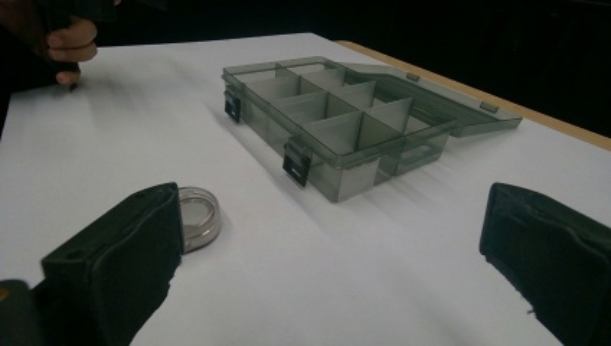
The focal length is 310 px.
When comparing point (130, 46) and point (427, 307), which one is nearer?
point (427, 307)

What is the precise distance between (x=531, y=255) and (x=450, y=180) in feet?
0.686

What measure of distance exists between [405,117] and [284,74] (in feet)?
0.456

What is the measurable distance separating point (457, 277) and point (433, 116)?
5.88 inches

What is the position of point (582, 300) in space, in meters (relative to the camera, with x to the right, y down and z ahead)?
(0.051, 0.024, 0.058)

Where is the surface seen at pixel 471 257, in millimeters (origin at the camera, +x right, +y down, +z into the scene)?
(105, 53, 195)

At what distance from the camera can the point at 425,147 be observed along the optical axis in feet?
0.858

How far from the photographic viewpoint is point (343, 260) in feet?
0.612

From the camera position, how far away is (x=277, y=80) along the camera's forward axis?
1.022ft

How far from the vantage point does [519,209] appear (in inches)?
2.78

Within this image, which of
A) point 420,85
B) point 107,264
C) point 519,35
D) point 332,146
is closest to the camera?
point 107,264

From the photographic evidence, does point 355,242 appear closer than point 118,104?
Yes

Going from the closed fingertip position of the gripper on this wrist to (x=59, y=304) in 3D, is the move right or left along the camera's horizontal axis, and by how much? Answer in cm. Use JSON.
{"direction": "left", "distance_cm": 5.1}

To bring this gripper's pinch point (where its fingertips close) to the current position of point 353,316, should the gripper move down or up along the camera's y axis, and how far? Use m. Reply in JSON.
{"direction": "down", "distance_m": 0.066}

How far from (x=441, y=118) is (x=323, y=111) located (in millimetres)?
106

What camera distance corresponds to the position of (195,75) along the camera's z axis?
0.420 m

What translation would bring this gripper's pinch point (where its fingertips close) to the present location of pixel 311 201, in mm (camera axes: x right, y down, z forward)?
(-4, 14, 116)

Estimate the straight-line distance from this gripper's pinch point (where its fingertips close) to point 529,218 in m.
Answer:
0.060

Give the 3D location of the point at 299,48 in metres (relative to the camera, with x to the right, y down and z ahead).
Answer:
(-0.011, -0.227, 0.572)

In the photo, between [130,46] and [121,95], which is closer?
[121,95]

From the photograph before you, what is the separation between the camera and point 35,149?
0.840ft

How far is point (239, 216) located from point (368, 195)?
9.7 cm

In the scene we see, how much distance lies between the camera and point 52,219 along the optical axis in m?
0.196

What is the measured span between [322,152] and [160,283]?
149 millimetres

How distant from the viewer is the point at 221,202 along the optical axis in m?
0.220

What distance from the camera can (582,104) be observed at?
1083 millimetres

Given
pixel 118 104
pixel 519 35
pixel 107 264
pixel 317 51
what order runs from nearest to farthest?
pixel 107 264 < pixel 118 104 < pixel 317 51 < pixel 519 35
